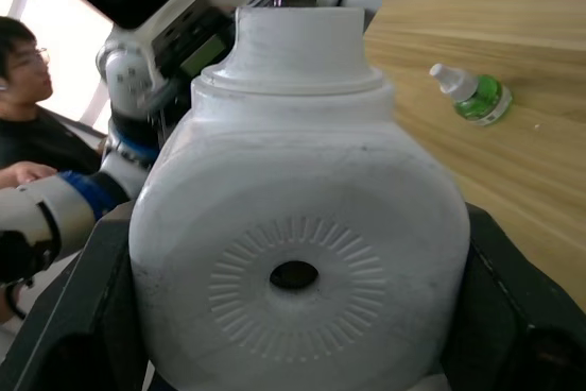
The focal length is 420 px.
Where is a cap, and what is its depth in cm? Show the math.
Position in the image: (457, 84)
Edges: (430, 70), (474, 93)
Apparent size = √((474 − 430)² + (93 − 70)²) = 50 px
Physical size ≈ 4.6 cm
Distance from the camera = focal length × physical size / apparent size = 420 × 4.6 / 50 = 38.6 cm
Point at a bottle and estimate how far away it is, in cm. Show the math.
Position in the image: (481, 98)
Edges: (432, 67), (503, 114)
Apparent size = √((503 − 432)² + (114 − 67)²) = 85 px
Physical size ≈ 8.1 cm
Distance from the camera = focal length × physical size / apparent size = 420 × 8.1 / 85 = 40.0 cm
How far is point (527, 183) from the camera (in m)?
0.345
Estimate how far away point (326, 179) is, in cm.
6.3
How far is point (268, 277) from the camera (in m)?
0.070
